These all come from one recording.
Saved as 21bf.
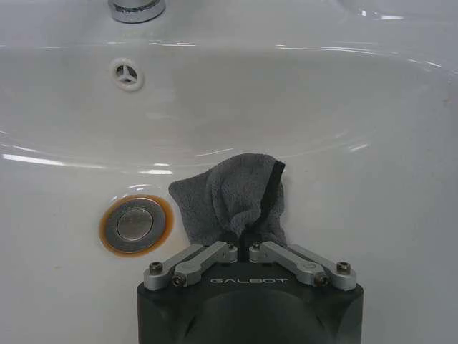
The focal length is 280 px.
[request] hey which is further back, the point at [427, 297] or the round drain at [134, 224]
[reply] the round drain at [134, 224]
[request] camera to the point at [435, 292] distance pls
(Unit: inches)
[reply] approx. 7.6 in
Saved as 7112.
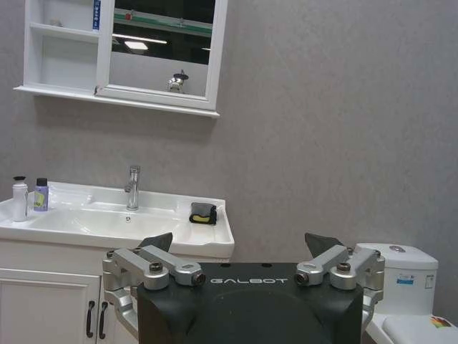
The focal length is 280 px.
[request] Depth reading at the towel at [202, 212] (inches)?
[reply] approx. 44.8 in
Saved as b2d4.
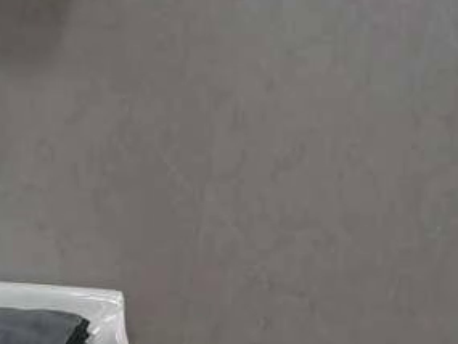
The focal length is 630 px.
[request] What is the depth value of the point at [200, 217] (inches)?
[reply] approx. 29.7 in
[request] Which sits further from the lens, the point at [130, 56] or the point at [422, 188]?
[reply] the point at [422, 188]
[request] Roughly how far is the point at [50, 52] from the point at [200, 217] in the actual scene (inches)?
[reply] approx. 10.0 in
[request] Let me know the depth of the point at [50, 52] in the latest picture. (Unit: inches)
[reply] approx. 26.7 in
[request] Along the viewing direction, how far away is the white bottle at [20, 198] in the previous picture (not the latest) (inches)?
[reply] approx. 35.3 in
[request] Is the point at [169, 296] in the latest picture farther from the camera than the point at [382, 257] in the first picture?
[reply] yes
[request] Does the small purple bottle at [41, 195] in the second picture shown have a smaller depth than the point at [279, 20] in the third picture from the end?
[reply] no
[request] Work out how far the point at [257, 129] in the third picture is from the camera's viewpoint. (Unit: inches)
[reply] approx. 29.9 in
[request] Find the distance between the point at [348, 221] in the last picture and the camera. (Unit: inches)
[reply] approx. 31.8 in
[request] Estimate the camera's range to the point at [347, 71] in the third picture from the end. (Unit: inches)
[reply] approx. 8.3 in
